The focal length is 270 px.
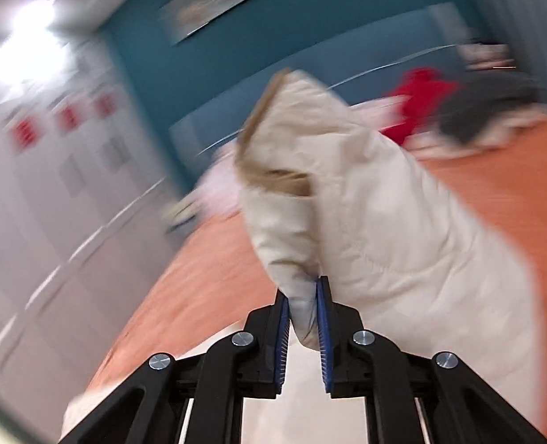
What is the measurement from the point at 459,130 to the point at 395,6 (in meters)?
1.174

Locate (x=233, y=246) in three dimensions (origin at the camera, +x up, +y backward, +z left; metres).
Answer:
(-0.089, -0.980, 0.144)

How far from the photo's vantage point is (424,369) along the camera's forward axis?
0.203 feet

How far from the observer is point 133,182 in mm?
1816

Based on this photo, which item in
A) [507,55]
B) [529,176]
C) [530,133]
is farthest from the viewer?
[507,55]

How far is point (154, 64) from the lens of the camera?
169.5cm

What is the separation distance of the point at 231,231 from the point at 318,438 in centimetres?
93.7

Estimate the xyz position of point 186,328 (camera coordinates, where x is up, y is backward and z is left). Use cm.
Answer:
(-28.0, -66.0, 23.4)

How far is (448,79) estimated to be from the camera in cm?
115.6

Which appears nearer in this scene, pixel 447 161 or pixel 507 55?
pixel 447 161

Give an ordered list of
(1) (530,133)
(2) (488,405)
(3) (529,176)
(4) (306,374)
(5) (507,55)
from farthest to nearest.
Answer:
(5) (507,55)
(1) (530,133)
(3) (529,176)
(4) (306,374)
(2) (488,405)

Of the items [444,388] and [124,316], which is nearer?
[444,388]

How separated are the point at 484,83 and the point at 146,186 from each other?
213.3 cm

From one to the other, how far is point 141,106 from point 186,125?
1.769 feet

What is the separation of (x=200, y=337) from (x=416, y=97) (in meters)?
1.173

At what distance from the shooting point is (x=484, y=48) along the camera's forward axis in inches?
42.14

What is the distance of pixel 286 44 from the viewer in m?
1.430

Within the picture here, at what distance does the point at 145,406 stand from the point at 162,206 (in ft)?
7.118

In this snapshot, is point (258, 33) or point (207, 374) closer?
point (207, 374)

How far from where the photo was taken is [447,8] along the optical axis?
40.07 inches

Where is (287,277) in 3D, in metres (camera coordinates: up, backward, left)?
(-0.024, -0.118, -0.006)

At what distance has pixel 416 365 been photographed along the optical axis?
0.209ft

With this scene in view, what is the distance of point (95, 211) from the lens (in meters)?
1.450
